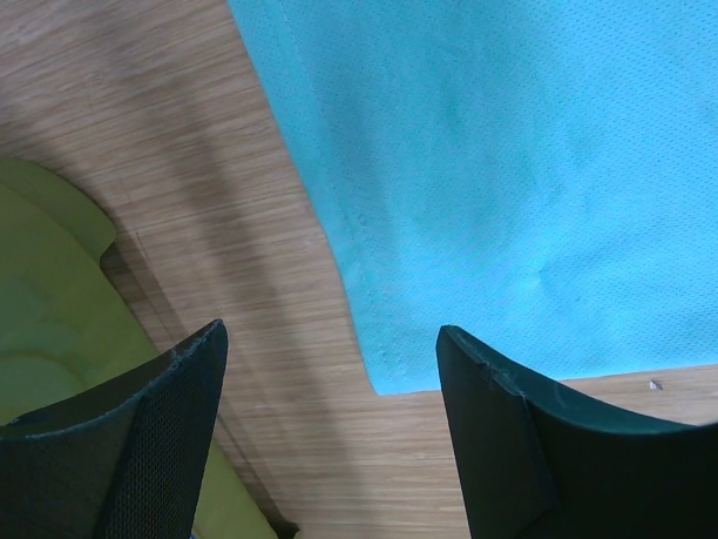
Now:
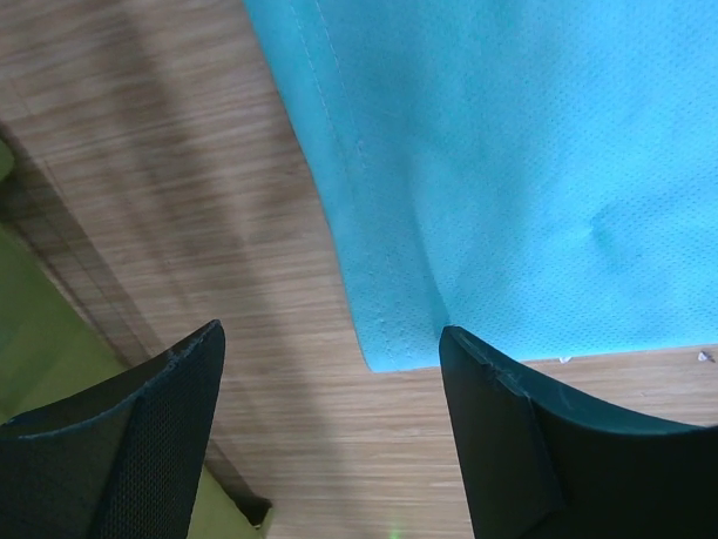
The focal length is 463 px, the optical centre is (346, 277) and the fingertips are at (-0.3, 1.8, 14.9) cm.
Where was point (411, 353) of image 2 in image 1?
[407, 378]
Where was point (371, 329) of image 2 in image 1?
[375, 359]
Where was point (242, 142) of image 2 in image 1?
[278, 219]
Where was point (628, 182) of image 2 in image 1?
[561, 245]
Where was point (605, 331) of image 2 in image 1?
[561, 361]
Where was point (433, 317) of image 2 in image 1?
[423, 349]
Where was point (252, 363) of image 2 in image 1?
[284, 391]
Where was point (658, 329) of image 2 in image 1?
[602, 359]
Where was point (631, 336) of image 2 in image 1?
[582, 365]
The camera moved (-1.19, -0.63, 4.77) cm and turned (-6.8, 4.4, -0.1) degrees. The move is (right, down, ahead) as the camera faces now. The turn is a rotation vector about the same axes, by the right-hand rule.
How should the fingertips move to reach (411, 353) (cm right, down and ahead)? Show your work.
In image 1: (407, 378)
Lens distortion: small
With the camera's turn undone = (407, 378) rotated by (6.8, -4.4, 0.1) degrees = (370, 321)
Disparity in x = 370 − 411 = -41 px
Pixels from centre = 370 − 346 = 24 px
Depth = (focal length × move right − pixels from centre × move ahead) ÷ disparity = (463 × (-1.19) − 24 × 4.77) ÷ (-41) = (-550.97 − 114.48) ÷ (-41) = -665.45 ÷ (-41) = 16.2 cm
Right of the camera = (x − centre x) × depth ÷ focal length = (411 − 346) × 16.2 ÷ 463 = 2.3 cm
Down from the camera = (y − centre y) × depth ÷ focal length = (353 − 277) × 16.2 ÷ 463 = 2.7 cm
From the fingertips = (right, down, depth) − fingertips = (2.3, 2.7, 16.2) − (-0.3, 1.8, 14.9) = (2.6, 0.9, 1.3) cm
Between the fingers? maybe
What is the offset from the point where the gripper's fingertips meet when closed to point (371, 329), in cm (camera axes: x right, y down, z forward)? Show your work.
In image 1: (375, 359)
Lens distortion: small
With the camera's turn undone = (375, 359) rotated by (6.8, -4.4, 0.1) degrees = (339, 303)
Disparity in x = 339 − 371 = -32 px
Pixels from centre = 339 − 346 = -7 px
Depth = (focal length × move right − pixels from centre × move ahead) ÷ disparity = (463 × (-1.19) − (-7) × 4.77) ÷ (-32) = (-550.97 − (-33.39)) ÷ (-32) = -517.58 ÷ (-32) = 16.2 cm
Right of the camera = (x − centre x) × depth ÷ focal length = (371 − 346) × 16.2 ÷ 463 = 0.9 cm
Down from the camera = (y − centre y) × depth ÷ focal length = (329 − 277) × 16.2 ÷ 463 = 1.8 cm
From the fingertips = (right, down, depth) − fingertips = (0.9, 1.8, 16.2) − (-0.3, 1.8, 14.9) = (1.2, 0.0, 1.3) cm
Between the fingers? maybe
